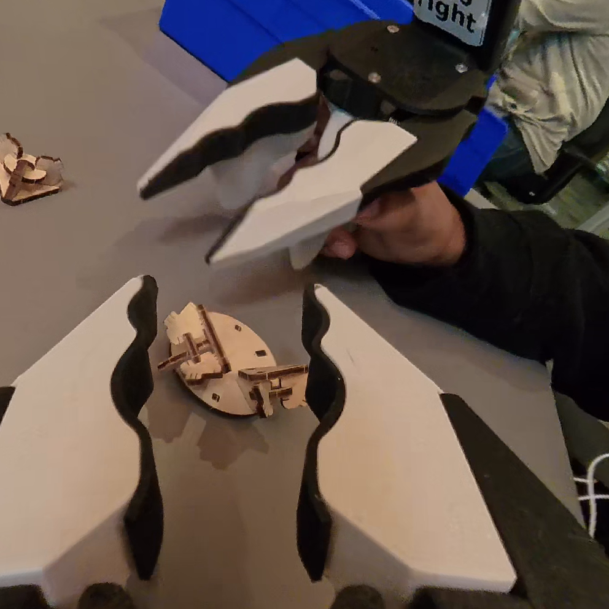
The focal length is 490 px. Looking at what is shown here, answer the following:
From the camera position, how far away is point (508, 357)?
0.395m

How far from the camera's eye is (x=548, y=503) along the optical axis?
76 mm

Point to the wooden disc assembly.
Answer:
[234, 361]

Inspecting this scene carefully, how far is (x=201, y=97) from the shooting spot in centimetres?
37.6

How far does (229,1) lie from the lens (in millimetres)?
383

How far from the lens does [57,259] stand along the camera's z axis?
0.651ft
